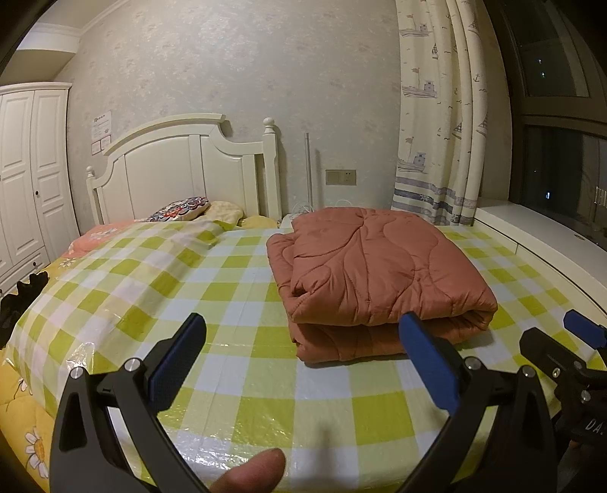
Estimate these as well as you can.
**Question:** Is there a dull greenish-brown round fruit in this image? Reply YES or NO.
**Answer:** NO.

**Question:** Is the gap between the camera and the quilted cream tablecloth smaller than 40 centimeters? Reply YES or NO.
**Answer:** I can't spot any quilted cream tablecloth.

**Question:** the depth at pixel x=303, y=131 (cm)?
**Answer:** 108.2 centimeters.

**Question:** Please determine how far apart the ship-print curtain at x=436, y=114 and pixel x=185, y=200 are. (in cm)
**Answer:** 118.1 centimeters.

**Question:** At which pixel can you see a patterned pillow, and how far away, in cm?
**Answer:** x=180, y=209, 91.3 centimeters

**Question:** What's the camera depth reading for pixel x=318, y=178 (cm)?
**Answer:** 117.7 centimeters.

